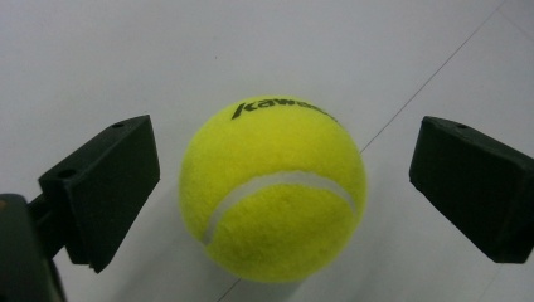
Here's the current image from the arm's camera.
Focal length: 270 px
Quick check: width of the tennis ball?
55 mm

